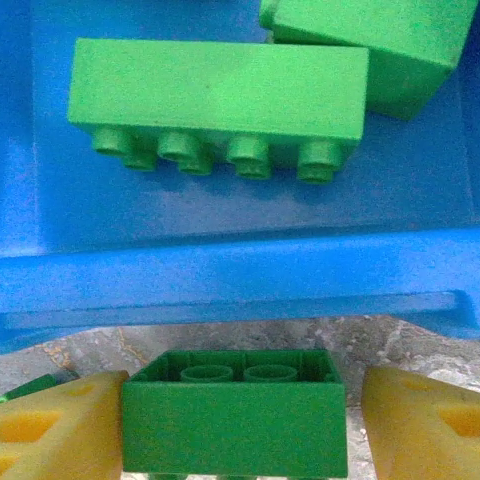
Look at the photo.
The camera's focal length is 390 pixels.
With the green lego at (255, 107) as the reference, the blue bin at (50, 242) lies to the left in the picture.
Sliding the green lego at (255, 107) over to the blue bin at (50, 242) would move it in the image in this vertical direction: down.
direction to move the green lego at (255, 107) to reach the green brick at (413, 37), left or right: right
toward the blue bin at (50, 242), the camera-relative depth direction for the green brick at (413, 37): farther
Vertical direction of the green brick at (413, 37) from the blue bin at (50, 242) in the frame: up
